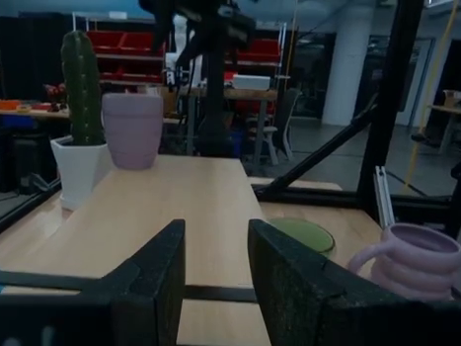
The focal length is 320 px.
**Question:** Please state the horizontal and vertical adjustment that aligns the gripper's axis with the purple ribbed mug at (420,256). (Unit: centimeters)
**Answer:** 25.3 cm to the right; 15.2 cm down.

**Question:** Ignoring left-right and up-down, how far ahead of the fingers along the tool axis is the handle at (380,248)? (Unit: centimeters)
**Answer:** Approx. 24.2 cm.

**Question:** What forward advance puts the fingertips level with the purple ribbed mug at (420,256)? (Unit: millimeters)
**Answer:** Approx. 220 mm.

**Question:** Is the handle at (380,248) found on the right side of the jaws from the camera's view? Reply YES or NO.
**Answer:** YES.

